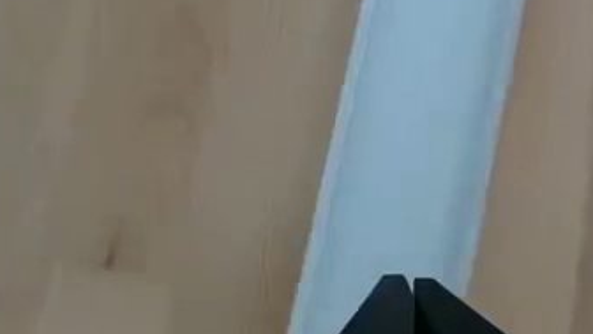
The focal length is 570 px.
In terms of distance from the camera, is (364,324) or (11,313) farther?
(11,313)

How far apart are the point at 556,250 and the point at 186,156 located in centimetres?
12.8

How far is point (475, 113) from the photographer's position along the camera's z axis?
19.2 centimetres

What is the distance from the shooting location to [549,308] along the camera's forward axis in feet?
0.59

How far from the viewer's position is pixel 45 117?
205mm

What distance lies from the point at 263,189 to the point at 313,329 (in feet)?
0.16

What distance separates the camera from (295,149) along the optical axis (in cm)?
19.6

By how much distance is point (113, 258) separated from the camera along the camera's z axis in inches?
7.67

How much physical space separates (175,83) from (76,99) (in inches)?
1.35

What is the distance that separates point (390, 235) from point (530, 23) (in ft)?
0.29

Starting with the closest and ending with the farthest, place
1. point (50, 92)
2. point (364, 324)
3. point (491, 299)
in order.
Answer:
point (364, 324) < point (491, 299) < point (50, 92)

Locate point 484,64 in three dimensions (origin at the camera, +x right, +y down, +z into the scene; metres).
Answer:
(0.065, -0.035, 0.195)

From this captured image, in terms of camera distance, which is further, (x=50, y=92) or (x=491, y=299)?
(x=50, y=92)

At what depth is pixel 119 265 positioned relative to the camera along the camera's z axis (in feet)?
0.64

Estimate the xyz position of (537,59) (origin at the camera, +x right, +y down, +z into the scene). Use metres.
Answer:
(0.083, -0.037, 0.194)

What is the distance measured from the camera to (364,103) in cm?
19.6

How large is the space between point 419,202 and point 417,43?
0.06 metres

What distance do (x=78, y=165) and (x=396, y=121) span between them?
0.355ft

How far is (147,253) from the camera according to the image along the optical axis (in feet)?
0.64

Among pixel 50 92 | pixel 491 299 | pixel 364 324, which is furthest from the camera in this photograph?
pixel 50 92

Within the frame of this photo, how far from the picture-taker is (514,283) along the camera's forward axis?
18.2 centimetres

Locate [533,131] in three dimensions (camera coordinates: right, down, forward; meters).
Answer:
(0.081, -0.012, 0.190)
